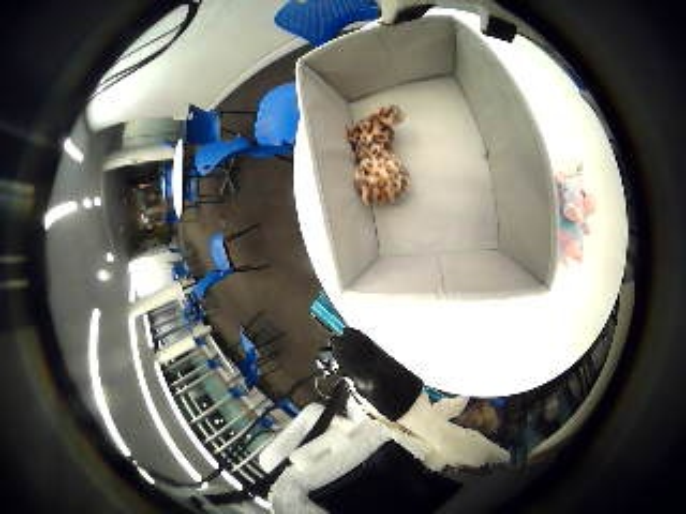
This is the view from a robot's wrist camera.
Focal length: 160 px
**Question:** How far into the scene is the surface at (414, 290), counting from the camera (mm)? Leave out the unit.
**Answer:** 154

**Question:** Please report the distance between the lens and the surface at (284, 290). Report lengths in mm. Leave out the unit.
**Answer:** 1926

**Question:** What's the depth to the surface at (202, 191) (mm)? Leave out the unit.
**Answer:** 2696

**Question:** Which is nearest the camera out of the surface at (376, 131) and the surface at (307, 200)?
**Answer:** surface at (376, 131)

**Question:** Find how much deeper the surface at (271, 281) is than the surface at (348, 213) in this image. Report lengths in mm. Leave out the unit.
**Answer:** 1802

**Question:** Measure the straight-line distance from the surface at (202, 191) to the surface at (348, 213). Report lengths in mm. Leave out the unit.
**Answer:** 4119

